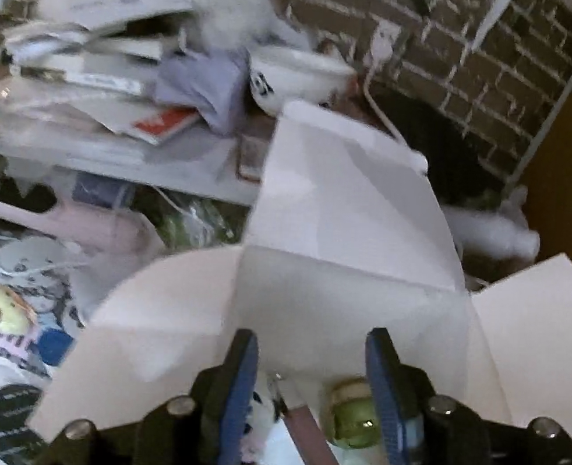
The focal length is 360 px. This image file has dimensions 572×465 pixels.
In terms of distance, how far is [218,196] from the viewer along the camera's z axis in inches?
13.01

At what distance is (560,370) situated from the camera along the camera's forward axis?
0.135 meters

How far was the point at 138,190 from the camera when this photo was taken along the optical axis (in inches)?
14.61

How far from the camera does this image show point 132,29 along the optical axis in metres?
0.359

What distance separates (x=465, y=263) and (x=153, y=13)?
465 millimetres

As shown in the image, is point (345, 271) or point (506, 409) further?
point (345, 271)

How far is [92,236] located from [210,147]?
15.1 centimetres

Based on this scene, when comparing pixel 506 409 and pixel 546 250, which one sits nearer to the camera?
pixel 506 409

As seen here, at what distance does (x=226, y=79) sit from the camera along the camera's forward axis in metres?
0.342

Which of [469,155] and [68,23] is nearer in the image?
[68,23]

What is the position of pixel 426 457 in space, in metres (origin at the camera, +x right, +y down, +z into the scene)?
(0.030, 0.049, 0.062)

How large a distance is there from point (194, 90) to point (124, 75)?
0.270ft

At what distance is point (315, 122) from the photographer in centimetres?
29.6

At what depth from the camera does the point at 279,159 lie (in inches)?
9.80

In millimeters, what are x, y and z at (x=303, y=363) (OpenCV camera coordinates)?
(13, 101, 262)

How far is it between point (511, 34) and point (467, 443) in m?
0.689

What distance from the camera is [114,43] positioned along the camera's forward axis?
0.346 m

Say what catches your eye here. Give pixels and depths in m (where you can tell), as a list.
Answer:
- pink stick (314, 445)
- green-gold jar (353, 425): 0.238 m
